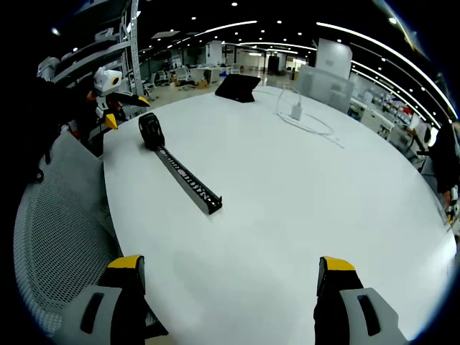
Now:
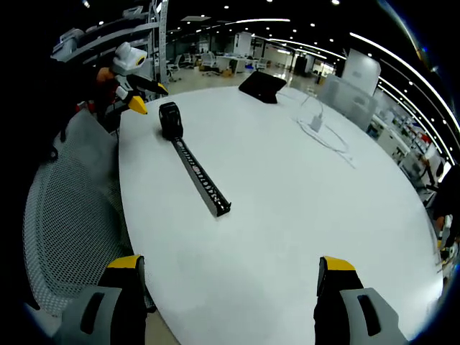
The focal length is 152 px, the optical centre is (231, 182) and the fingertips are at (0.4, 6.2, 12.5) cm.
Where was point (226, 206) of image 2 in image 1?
[217, 201]
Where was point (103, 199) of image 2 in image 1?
[94, 220]
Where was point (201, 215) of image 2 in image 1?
[193, 215]
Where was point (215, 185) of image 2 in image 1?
[203, 184]
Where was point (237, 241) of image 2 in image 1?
[235, 236]
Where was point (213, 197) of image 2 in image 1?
[203, 195]
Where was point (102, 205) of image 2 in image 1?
[92, 225]
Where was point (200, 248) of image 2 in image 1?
[197, 249]
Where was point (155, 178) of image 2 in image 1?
[142, 187]
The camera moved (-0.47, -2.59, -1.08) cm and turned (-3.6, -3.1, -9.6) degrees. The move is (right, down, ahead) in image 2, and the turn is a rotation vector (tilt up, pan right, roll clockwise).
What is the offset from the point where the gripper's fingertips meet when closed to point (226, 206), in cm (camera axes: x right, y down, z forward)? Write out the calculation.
In image 1: (217, 201)
Lens distortion: small
Corrected for the turn = (217, 201) rotated by (3.6, 3.1, 9.6) degrees = (223, 189)
Shift in y = 189 - 206 = -17 px
Pixels from centre = 189 - 182 = 7 px
Depth = (focal length * move down - pixels from centre * move ahead) / shift = (152 * (-2.59) - 7 * (-1.08)) / (-17) = (-393.68 - (-7.56)) / (-17) = -386.12 / (-17) = 22.7 cm
Right of the camera = (x - centre x) * depth / focal length = (226 - 231) * 22.7 / 152 = -0.7 cm
Down from the camera = (y - centre y) * depth / focal length = (206 - 182) * 22.7 / 152 = 3.6 cm
Offset = (right, down, depth) - fingertips = (-0.7, 3.6, 22.7) - (0.4, 6.2, 12.5) = (-1.1, -2.6, 10.2) cm
Is that point where the fingertips would close? no
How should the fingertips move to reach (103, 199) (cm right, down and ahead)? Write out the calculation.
In image 1: (94, 220)
Lens distortion: too large to triangulate
Depth ~ 21.4 cm
Right of the camera ~ -24.5 cm
Down from the camera ~ 3.3 cm
Offset = (right, down, depth) - fingertips = (-24.5, 3.3, 21.4) - (0.4, 6.2, 12.5) = (-24.9, -2.9, 8.9) cm
Is that point where the fingertips would close? no
